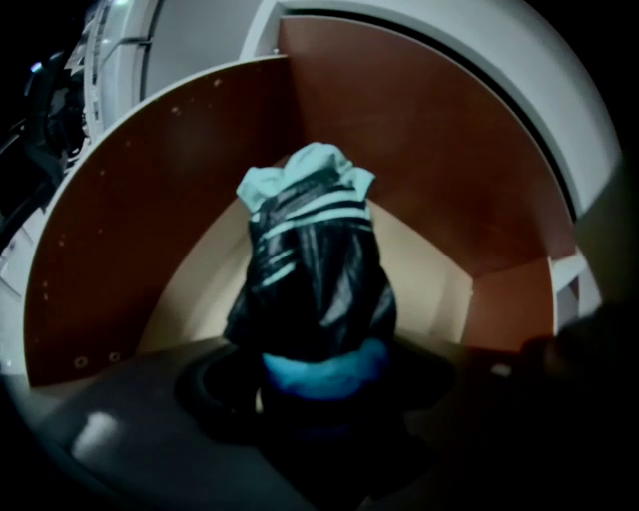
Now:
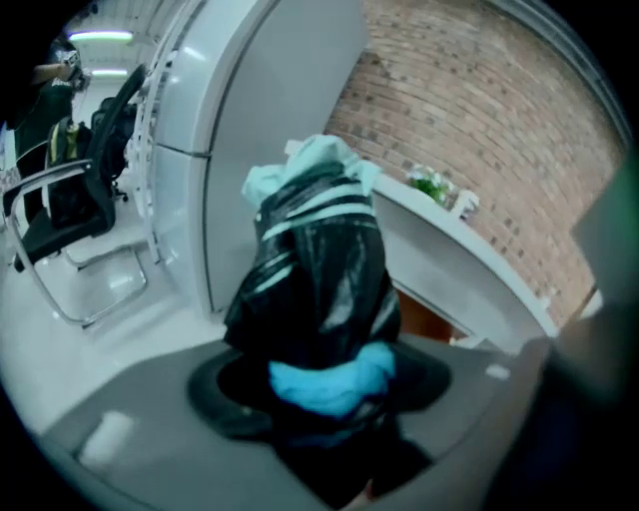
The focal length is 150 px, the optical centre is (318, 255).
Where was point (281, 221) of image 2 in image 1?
moved
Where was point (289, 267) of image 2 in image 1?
moved
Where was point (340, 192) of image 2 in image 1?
moved
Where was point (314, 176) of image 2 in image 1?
moved
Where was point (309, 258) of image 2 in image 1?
moved
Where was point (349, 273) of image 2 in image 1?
moved
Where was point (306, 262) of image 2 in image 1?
moved
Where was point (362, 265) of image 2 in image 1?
moved
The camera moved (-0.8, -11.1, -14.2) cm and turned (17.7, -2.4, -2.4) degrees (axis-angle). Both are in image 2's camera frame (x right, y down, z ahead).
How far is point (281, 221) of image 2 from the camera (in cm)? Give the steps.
In image 1: it moved, so can't triangulate
Estimated depth ~ 8.8 cm
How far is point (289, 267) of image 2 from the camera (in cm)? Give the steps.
In image 1: it moved, so can't triangulate
Estimated depth ~ 8.3 cm
